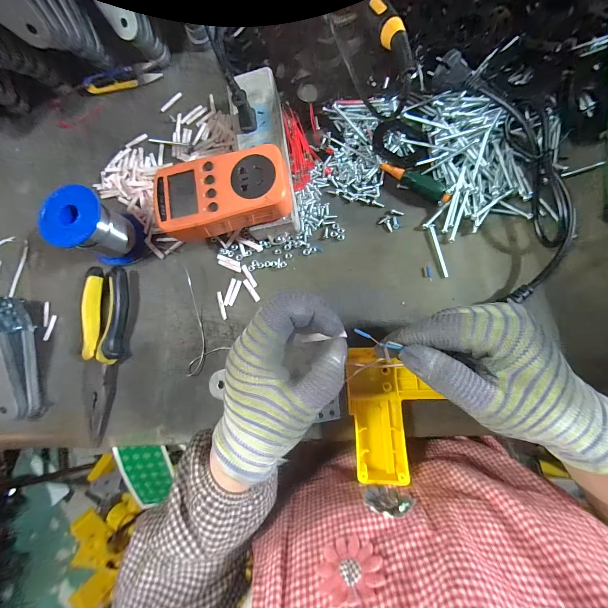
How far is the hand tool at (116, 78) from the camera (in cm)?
33.3
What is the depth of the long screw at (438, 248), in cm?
26.7
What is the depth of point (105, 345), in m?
0.274
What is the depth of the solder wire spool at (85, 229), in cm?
27.8
